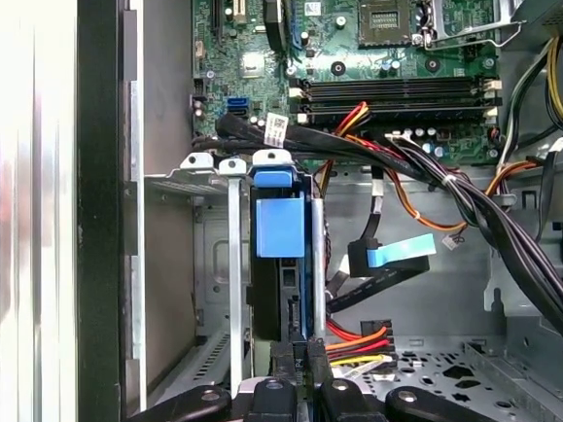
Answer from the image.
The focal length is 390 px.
<question>Which object, pixel (174, 390) or pixel (11, 161), has more distance to the camera? Return JSON.</question>
<answer>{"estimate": "pixel (11, 161)"}</answer>
<question>Judge whether pixel (423, 328) lies more than 500 mm away from the camera. Return JSON.</question>
<answer>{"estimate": false}</answer>
<question>Looking at this photo, what's the depth of pixel (449, 144) (millimeters)? Return JSON.</question>
<answer>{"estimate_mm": 303}</answer>
<question>Please report the distance between the lens and pixel (211, 410). Use millimeters. Return JSON.</question>
<answer>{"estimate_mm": 97}</answer>
<question>depth check: pixel (309, 308) vs pixel (204, 193), which is farther
Return JSON.</question>
<answer>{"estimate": "pixel (204, 193)"}</answer>
